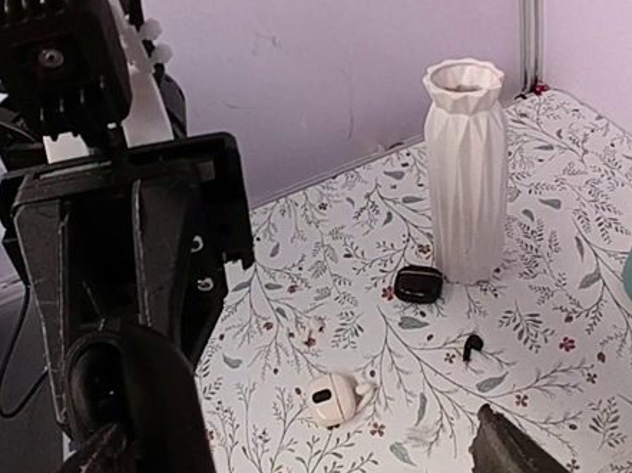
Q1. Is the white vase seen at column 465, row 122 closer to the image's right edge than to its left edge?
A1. yes

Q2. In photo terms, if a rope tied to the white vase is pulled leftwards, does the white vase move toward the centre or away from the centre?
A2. toward the centre

